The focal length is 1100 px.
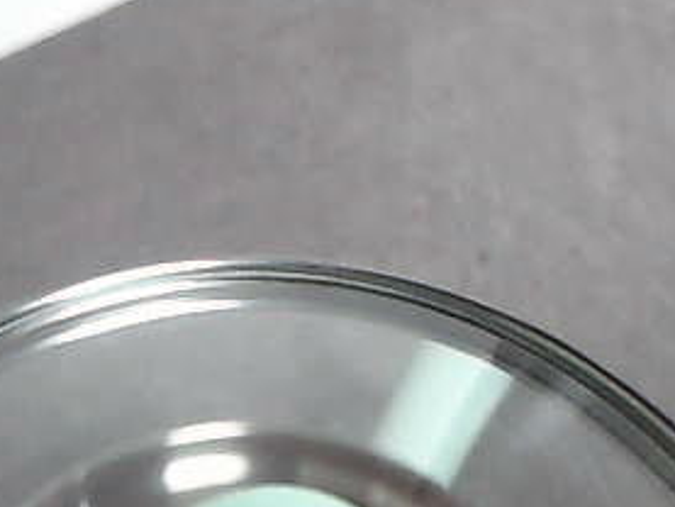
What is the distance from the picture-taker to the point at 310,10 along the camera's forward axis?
2.307ft

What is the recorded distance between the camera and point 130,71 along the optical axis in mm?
639

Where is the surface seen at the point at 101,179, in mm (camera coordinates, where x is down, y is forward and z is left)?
(-39, 572, 123)

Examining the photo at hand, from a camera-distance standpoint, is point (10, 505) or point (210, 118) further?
point (210, 118)

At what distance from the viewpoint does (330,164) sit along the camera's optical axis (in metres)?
0.60

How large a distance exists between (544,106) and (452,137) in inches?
2.62

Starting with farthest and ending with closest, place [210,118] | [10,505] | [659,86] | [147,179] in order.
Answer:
[659,86]
[210,118]
[147,179]
[10,505]

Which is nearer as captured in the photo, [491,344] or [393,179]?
[491,344]

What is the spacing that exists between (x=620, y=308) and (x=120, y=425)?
16.16 inches

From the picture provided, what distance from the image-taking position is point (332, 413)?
18.3cm

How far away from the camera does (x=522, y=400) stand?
0.17 m

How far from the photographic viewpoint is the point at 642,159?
63.3cm

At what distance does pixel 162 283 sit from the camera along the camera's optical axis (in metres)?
0.18

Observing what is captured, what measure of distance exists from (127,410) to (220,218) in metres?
0.39

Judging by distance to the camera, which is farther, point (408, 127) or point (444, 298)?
point (408, 127)

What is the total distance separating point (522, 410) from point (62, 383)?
7.3cm

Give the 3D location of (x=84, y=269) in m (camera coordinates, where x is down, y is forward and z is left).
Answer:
(0.008, 0.526, 0.122)

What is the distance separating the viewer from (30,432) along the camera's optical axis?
0.17 meters

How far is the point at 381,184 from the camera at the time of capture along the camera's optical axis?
0.60 metres

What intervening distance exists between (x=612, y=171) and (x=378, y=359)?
46.8 centimetres

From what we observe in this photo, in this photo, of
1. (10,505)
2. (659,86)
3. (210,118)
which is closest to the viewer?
(10,505)

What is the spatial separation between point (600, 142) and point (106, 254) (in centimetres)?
28.8

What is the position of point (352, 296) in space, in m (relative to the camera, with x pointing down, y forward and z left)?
(0.007, 0.185, -0.002)
